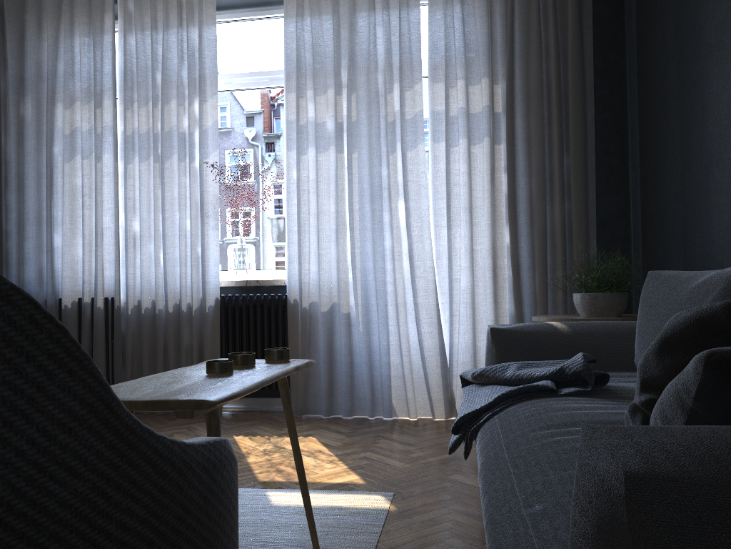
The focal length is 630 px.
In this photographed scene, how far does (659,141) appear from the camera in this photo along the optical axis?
3.19m

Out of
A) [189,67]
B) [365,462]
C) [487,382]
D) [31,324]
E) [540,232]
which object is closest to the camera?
[31,324]

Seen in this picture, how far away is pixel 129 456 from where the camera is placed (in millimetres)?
537

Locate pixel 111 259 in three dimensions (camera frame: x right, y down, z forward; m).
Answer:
(-1.65, -0.16, 4.09)

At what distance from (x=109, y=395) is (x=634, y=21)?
12.7 ft

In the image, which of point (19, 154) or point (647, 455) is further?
point (19, 154)

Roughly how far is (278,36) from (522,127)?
1.81m

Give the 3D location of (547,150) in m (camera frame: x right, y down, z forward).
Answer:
(1.05, -0.77, 3.65)

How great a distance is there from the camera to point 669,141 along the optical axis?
305 cm

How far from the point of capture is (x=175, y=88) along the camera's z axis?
4015mm

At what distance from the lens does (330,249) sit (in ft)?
12.6

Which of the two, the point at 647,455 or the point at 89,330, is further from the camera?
the point at 89,330

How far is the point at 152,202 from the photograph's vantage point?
4.03 metres

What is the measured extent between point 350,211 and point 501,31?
1.37 meters

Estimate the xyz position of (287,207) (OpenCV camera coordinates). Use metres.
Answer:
(-0.48, -0.47, 3.88)

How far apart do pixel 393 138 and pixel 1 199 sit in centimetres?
263

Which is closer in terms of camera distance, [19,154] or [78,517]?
[78,517]

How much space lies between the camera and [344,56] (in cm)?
385

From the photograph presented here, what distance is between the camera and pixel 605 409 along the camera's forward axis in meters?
1.63

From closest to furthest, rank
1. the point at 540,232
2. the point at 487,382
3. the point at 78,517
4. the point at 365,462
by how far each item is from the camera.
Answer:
1. the point at 78,517
2. the point at 487,382
3. the point at 365,462
4. the point at 540,232

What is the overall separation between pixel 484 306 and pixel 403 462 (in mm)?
1254

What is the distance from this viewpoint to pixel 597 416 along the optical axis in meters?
1.54

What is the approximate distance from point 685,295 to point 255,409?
2.85 meters
